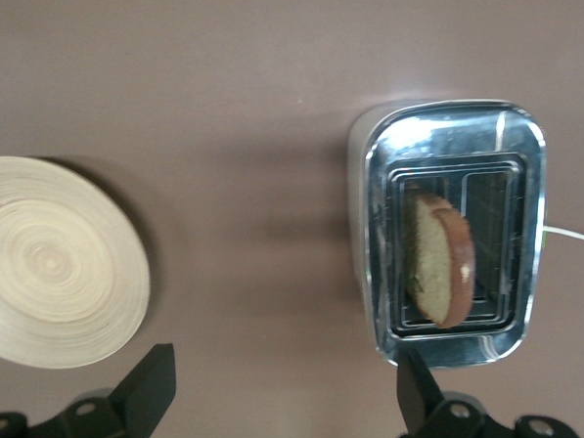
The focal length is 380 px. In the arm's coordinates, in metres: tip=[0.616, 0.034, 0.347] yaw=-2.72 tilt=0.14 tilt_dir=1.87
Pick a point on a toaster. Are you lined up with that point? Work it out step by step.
Toaster: pixel (474, 153)
Spot straight below the gripper: (308, 195)
Offset right in the image ≈ 0.138 m
Offset up in the image ≈ 0.071 m
Image right, in the arm's axes = (cos(yaw), sin(yaw)) = (cos(-2.72), sin(-2.72)) = (-0.912, -0.409)
Image up, in the arm's axes = (-sin(yaw), cos(yaw)) = (0.409, -0.912)
Move = offset right × image right + offset up × image up = 0.138 × (-0.912, -0.409) + 0.071 × (0.409, -0.912) = (-0.097, -0.121) m
Goal = tip + move = (0.616, 0.034) + (-0.097, -0.121) = (0.519, -0.087) m
Distance to move = √((-0.097)² + (-0.121)²) = 0.155 m
Lined up (within 0.02 m)? 0.155 ≥ 0.02, so no
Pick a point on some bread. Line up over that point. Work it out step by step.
Bread: pixel (440, 264)
Spot straight below the gripper: (308, 195)
Offset right in the image ≈ 0.107 m
Offset up in the image ≈ -0.013 m
Image right, in the arm's axes = (cos(yaw), sin(yaw)) = (cos(-2.72), sin(-2.72)) = (-0.912, -0.409)
Image up, in the arm's axes = (-sin(yaw), cos(yaw)) = (0.409, -0.912)
Move = offset right × image right + offset up × image up = 0.107 × (-0.912, -0.409) + (-0.013) × (0.409, -0.912) = (-0.103, -0.032) m
Goal = tip + move = (0.616, 0.034) + (-0.103, -0.032) = (0.513, 0.002) m
Distance to move = √((-0.103)² + (-0.032)²) = 0.108 m
Lined up to begin with (within 0.02 m)? 0.108 ≥ 0.02, so no
